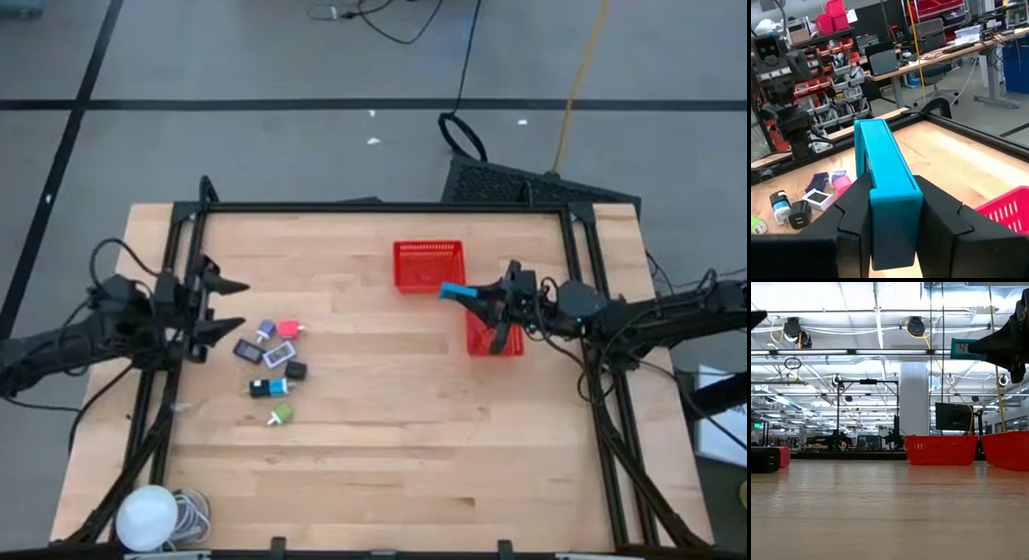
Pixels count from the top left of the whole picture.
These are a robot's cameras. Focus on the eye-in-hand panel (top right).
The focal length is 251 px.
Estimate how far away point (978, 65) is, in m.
4.326
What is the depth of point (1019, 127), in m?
2.295
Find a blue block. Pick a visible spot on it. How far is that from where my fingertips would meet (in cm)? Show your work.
Where the fingertips would meet: pixel (888, 183), depth ≈ 10.9 cm
Blue block: pixel (883, 189), depth ≈ 8.1 cm
Ahead = object depth - fingertip depth = 8.1 - 10.9 = -2.8 cm
Right of the fingertips ≈ -0.4 cm
Down from the fingertips ≈ -0.3 cm
Straight-line distance = sqrt(ahead^2 + right^2 + down^2) = sqrt((-2.8)^2 + (-0.4)^2 + (-0.3)^2) = 2.8 cm
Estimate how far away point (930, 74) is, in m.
3.069
